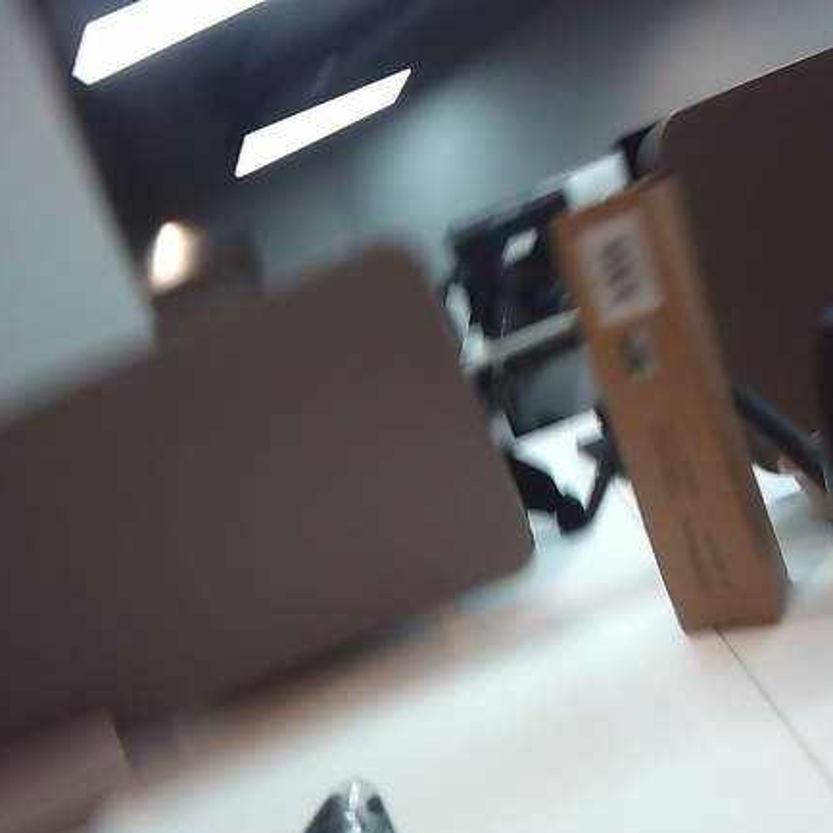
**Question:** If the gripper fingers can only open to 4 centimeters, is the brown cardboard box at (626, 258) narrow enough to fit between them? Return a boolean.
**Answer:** false

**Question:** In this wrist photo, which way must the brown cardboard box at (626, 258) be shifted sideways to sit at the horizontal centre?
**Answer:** left

